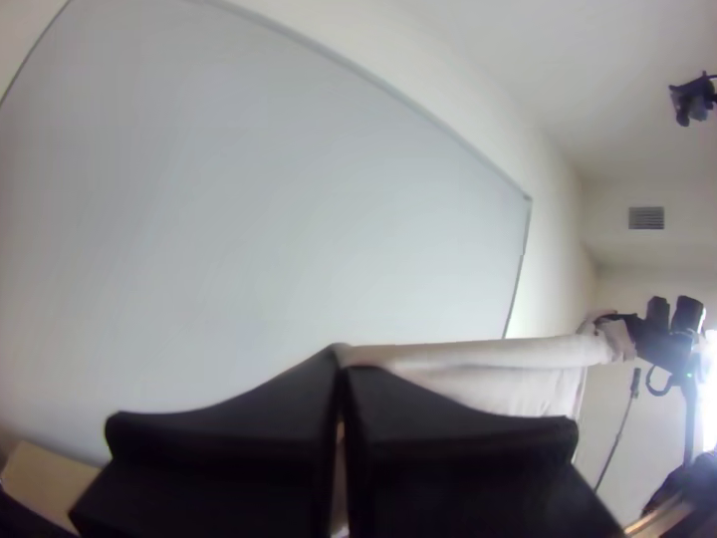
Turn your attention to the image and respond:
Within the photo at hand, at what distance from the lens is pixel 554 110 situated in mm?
1210

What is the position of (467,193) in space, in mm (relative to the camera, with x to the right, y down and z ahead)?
(371, -254, 1106)

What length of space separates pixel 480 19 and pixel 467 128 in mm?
419

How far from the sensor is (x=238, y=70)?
75.4 centimetres

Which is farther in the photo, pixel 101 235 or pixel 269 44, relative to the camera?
pixel 269 44

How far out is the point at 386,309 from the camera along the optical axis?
0.956m

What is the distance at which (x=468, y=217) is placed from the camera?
3.635 feet

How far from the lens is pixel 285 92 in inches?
32.02

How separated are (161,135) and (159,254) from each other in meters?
0.286

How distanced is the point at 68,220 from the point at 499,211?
133.8 cm

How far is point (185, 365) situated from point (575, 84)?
1622 millimetres

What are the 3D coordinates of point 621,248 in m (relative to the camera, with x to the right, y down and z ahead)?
(1.513, -0.124, 1.541)

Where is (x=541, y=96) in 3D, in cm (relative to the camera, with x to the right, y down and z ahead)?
(77.6, -72.4, 116.3)

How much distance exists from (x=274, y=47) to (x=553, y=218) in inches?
52.35

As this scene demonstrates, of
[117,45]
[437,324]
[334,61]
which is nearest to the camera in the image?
[117,45]

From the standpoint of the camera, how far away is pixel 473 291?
1.123m

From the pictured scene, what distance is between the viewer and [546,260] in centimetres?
136.4

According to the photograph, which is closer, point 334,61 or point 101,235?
point 101,235

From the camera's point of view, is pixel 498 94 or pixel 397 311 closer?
pixel 397 311

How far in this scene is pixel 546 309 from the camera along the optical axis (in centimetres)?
137.6

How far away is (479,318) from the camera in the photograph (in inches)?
45.07

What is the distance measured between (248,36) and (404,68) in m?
0.510

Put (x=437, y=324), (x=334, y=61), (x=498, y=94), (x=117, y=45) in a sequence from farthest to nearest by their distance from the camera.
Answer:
(x=498, y=94), (x=437, y=324), (x=334, y=61), (x=117, y=45)
